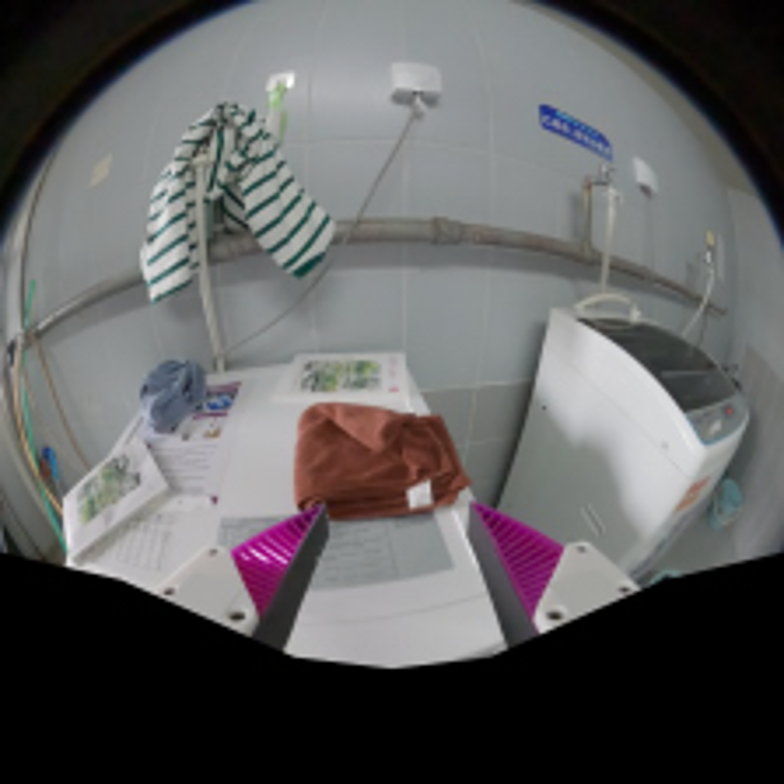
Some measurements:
Question: Is it false that the striped shirt at pixel (250, 183) sits right of the photo's centre?
Answer: Yes.

Question: Measuring x from the photo's centre, increasing to the left, is the striped shirt at pixel (250, 183)'s horizontal error positive or negative?
Answer: Positive.

